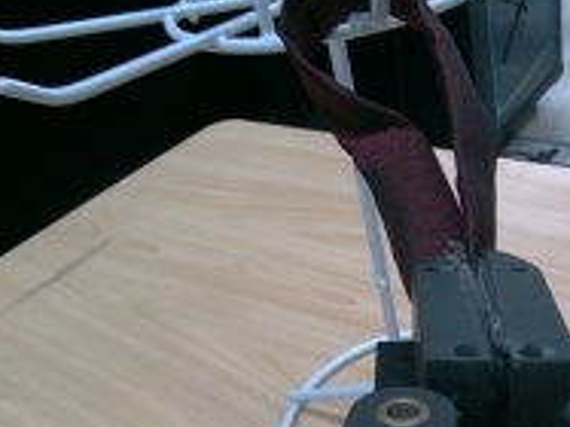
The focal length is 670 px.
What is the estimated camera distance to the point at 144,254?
1.682 ft

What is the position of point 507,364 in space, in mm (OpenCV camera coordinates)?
(27, 18, 77)

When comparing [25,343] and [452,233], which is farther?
[25,343]

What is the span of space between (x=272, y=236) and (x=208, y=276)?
5.5 centimetres

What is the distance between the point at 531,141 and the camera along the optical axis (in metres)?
1.835

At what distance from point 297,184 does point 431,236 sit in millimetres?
420

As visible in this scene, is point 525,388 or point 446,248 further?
point 446,248

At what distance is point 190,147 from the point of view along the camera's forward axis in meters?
0.663

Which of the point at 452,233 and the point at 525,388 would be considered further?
the point at 452,233

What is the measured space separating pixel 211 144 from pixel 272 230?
188 mm

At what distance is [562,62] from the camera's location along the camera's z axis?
2094 millimetres

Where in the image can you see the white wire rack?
(233, 1)

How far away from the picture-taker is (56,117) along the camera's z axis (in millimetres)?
938

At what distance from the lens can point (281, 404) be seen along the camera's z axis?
343mm

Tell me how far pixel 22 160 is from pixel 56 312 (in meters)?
0.485

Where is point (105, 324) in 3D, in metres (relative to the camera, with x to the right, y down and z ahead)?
(-0.111, 0.072, 0.448)

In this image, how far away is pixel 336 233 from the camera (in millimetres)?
468

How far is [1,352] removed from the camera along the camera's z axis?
1.490ft

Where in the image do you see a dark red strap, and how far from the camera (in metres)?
(409, 169), 0.130 metres

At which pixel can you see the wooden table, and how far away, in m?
[77,367], 0.419 m
